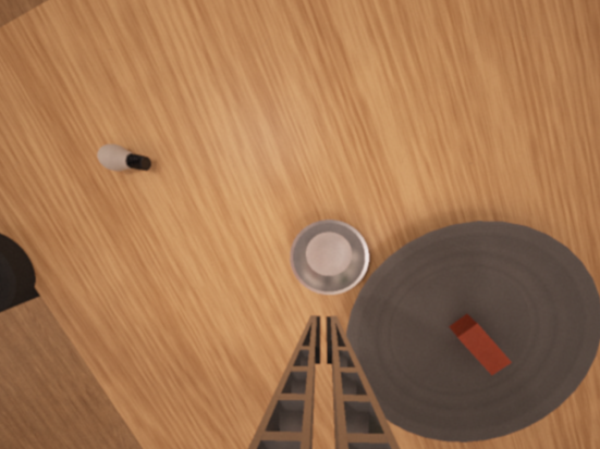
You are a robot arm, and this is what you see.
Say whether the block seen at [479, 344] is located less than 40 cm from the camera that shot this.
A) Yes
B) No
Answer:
A
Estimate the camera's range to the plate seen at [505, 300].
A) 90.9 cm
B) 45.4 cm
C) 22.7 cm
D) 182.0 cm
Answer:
C
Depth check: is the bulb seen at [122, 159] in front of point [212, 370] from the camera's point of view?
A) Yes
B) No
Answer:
A
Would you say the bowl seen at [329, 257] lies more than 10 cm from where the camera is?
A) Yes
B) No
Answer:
A
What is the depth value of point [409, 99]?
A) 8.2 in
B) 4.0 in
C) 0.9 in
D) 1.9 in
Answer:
A
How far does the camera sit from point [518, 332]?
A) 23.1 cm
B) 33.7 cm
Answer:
A
